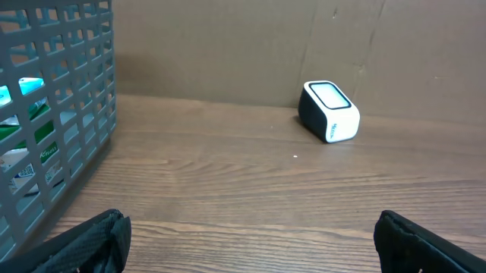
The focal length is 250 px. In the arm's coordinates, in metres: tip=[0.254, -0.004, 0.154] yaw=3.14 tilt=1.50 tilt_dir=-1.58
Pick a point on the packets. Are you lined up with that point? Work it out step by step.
Packets: at (47, 153)
Spot straight below the gripper: below the image
Gap right in the image ≈ -0.178 m
Gap up in the image ≈ 0.129 m
Image right, in the arm's axes = (cos(yaw), sin(yaw)) = (cos(3.14), sin(3.14)) = (-1.000, 0.002)
Image up, in the arm's axes = (-sin(yaw), cos(yaw)) = (-0.002, -1.000)
Move = gap right × image right + gap up × image up = -0.178 × (-1.000, 0.002) + 0.129 × (-0.002, -1.000) = (0.178, -0.129) m
Target = tip + move = (0.254, -0.004) + (0.178, -0.129) = (0.432, -0.133) m
Length of the move = √(0.178² + (-0.129)²) = 0.220 m
Lined up (within 0.02 m)? 0.220 ≥ 0.02, so no
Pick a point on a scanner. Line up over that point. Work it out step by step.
Scanner: at (329, 111)
Spot straight below the gripper: below the image
Gap right in the image ≈ 0.179 m
Gap up in the image ≈ 0.369 m
Image right, in the arm's axes = (cos(yaw), sin(yaw)) = (cos(3.14), sin(3.14)) = (-1.000, 0.002)
Image up, in the arm's axes = (-sin(yaw), cos(yaw)) = (-0.002, -1.000)
Move = gap right × image right + gap up × image up = 0.179 × (-1.000, 0.002) + 0.369 × (-0.002, -1.000) = (-0.180, -0.369) m
Target = tip + move = (0.254, -0.004) + (-0.180, -0.369) = (0.074, -0.373) m
Length of the move = √((-0.180)² + (-0.369)²) = 0.411 m
Lined up already (within 0.02 m)? 0.411 ≥ 0.02, so no
